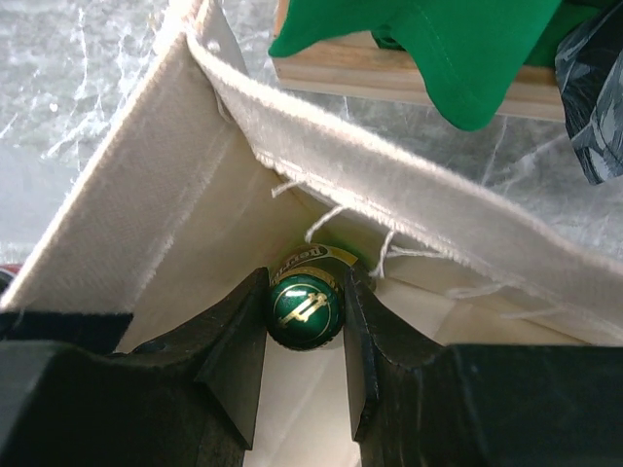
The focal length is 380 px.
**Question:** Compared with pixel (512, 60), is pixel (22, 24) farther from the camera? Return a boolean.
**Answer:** True

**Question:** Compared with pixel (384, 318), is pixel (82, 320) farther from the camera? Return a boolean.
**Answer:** False

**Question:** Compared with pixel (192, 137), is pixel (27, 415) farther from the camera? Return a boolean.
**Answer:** False

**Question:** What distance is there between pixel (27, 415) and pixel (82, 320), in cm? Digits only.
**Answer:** 4.4

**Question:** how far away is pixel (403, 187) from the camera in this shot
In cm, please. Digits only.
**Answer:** 6.4

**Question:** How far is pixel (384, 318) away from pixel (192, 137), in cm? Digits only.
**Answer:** 6.0

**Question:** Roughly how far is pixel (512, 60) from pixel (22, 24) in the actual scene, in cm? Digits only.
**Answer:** 41.5

